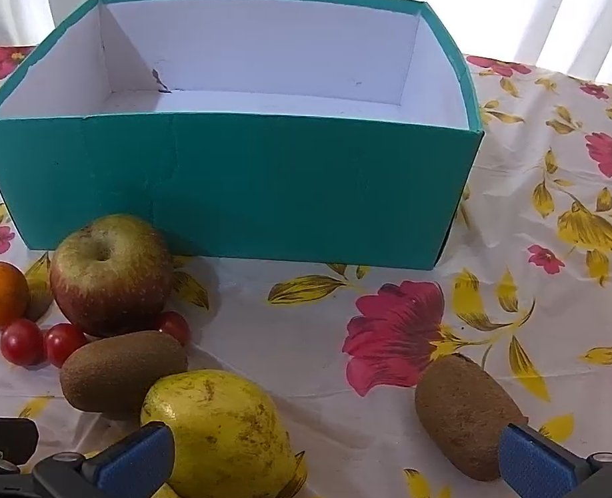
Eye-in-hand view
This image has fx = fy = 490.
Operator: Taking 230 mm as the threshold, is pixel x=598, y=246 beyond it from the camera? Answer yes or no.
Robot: yes
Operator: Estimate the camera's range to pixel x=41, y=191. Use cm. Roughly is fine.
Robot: approximately 27 cm
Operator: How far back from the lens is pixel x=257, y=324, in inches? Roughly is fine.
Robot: approximately 11 in
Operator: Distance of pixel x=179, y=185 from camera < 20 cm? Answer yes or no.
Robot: no
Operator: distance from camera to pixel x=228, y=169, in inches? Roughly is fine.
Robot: approximately 10 in
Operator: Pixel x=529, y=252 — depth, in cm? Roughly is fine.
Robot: approximately 33 cm
